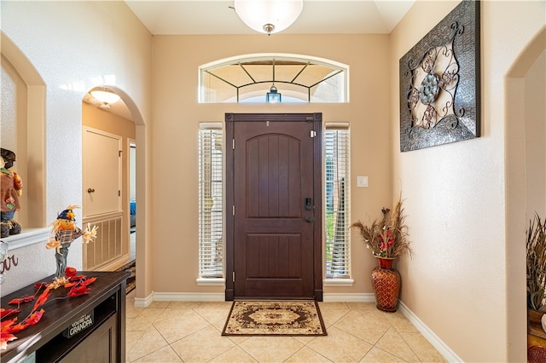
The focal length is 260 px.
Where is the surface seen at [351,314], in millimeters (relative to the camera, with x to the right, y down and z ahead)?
(814, 1378, 2721)

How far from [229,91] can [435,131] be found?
2.20 m

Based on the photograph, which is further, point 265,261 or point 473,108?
point 265,261

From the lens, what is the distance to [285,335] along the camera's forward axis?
2346 millimetres

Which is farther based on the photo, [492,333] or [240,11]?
[240,11]

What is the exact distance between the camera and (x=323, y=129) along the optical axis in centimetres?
304

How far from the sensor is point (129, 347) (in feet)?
7.19

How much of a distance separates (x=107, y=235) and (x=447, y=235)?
14.5 feet

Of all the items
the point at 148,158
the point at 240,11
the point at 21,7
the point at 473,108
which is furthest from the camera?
the point at 148,158

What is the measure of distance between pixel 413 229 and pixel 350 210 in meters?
0.67

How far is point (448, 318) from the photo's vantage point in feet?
6.82

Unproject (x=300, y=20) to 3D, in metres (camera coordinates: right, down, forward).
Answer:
(0.31, -1.78, 2.91)

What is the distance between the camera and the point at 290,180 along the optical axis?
3029mm

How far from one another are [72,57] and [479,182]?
2.90m

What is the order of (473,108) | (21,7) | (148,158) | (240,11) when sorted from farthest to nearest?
(148,158), (240,11), (473,108), (21,7)

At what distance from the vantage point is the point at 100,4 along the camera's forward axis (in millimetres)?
2162

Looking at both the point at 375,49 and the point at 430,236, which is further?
the point at 375,49

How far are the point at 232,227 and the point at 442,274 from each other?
2.07m

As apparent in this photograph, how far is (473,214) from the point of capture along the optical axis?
5.95 feet

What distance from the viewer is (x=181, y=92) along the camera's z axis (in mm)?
3043

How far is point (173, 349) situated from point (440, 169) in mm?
2637

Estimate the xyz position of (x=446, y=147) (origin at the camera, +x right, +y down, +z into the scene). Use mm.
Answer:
(1358, -264, 2062)

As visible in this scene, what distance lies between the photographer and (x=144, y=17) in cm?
278
